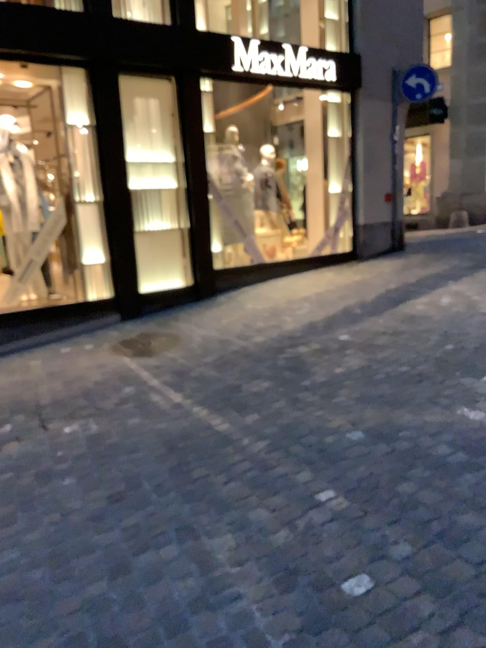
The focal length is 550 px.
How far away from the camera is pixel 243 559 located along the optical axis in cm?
202

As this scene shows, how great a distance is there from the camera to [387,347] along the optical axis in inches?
165

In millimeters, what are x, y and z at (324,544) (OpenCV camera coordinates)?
(306, 846, 2035)

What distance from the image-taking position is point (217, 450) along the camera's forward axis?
116 inches

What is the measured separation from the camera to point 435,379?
11.1 ft

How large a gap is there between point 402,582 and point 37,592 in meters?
1.30

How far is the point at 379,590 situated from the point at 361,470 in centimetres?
75

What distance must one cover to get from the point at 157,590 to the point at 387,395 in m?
1.86

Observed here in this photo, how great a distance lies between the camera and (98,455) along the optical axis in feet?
10.1

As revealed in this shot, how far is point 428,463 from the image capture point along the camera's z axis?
2.46 m

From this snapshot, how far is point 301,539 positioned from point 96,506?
1014mm

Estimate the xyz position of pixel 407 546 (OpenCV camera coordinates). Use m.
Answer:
(0.59, 0.82, 1.95)

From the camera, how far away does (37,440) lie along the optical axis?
11.2 feet

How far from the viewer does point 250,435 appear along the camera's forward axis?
3.06 meters

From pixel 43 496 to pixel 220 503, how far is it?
945 millimetres

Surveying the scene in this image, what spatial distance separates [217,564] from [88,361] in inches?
124

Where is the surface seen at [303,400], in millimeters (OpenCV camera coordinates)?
(388, 521, 3428)

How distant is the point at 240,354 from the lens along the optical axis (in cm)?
458
